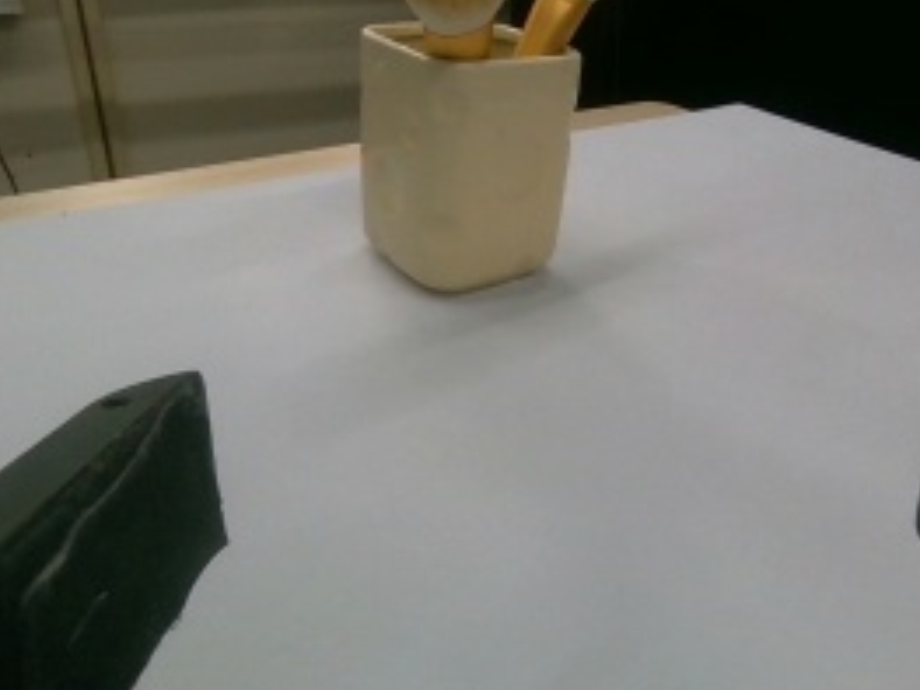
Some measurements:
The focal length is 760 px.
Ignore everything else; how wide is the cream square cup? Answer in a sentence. The real-world width of the cream square cup is close to 9.7 cm.
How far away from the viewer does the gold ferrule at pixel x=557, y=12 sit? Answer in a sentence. From the look of it, the gold ferrule at pixel x=557, y=12 is 32.7 cm from the camera.
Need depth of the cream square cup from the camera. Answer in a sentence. The distance between the camera and the cream square cup comes out to 31.4 cm.
